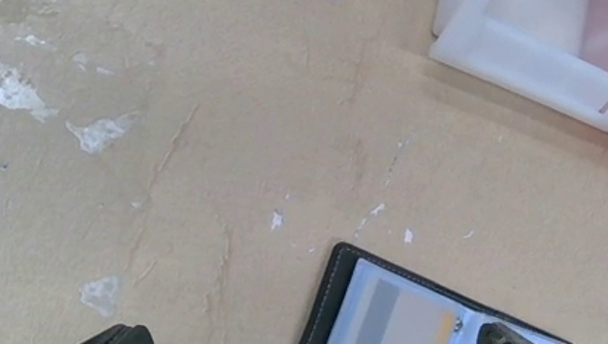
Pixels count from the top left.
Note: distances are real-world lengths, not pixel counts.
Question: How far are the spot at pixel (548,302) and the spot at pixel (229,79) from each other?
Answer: About 0.214 m.

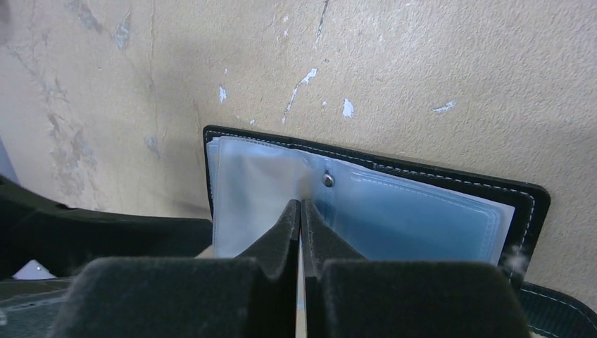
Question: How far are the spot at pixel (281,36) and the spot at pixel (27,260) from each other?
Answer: About 0.166 m.

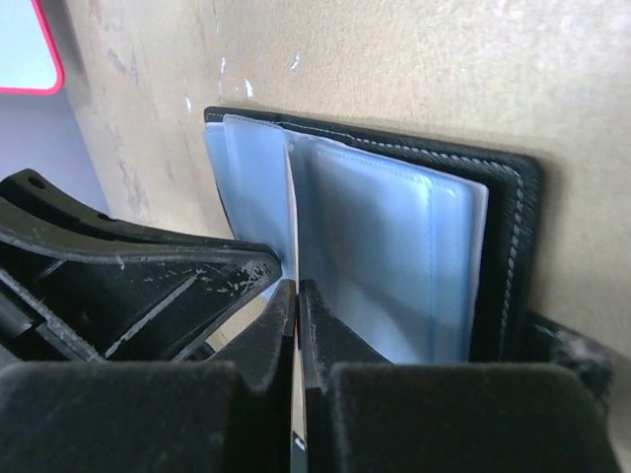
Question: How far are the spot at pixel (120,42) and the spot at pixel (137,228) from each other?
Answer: About 0.170 m.

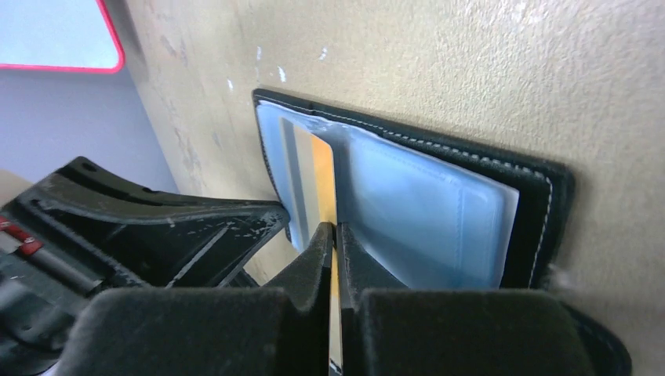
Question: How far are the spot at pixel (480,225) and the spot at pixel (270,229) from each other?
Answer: About 0.136 m.

